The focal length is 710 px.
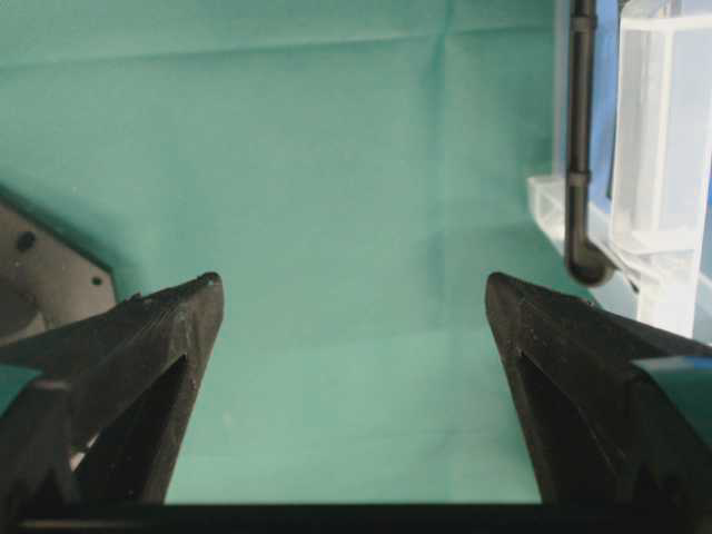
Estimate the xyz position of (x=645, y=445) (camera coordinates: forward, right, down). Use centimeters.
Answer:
(9.1, 3.9, 2.4)

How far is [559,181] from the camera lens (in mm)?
374

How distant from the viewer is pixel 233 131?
0.37 meters

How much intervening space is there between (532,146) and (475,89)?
1.77 inches

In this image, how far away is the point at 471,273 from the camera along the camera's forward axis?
408 millimetres

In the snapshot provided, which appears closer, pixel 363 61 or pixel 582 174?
pixel 582 174

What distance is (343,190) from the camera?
1.259 feet

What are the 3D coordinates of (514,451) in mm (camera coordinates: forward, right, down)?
(461, 111, 124)

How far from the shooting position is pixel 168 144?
0.37 m

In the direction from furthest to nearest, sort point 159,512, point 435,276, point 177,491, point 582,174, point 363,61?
point 177,491 → point 435,276 → point 363,61 → point 582,174 → point 159,512

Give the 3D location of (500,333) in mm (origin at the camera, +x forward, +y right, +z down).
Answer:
(152, 33, 15)

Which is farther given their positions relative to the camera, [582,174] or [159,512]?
[582,174]

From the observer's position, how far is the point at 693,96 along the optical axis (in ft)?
0.69

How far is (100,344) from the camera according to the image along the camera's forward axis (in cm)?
11.2

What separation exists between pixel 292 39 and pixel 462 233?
0.459ft

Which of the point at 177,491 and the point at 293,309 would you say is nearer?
the point at 293,309

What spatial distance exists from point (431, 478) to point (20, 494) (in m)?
0.41

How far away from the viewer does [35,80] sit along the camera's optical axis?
0.35 metres

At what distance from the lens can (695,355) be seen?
0.11 meters

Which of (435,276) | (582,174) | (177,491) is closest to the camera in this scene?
(582,174)

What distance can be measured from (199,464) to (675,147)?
13.55 inches

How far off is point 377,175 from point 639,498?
11.80 inches

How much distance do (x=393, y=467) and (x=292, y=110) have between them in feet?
0.79
